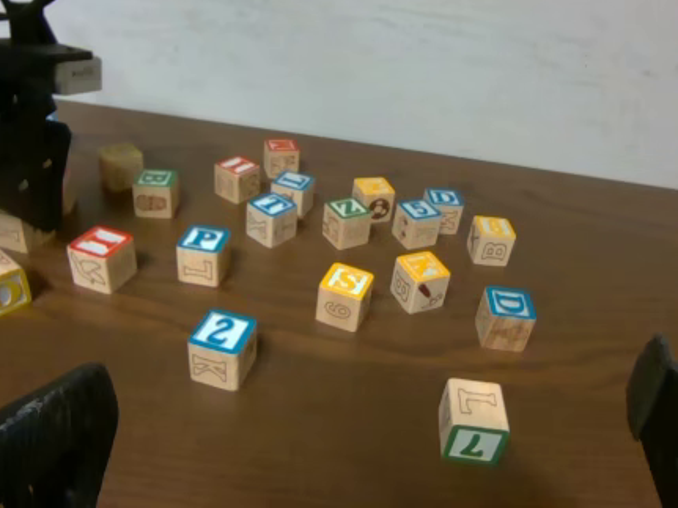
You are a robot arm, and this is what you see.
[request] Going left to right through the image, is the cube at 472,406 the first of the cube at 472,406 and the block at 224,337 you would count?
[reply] no
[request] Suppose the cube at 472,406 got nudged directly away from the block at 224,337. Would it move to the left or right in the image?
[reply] right
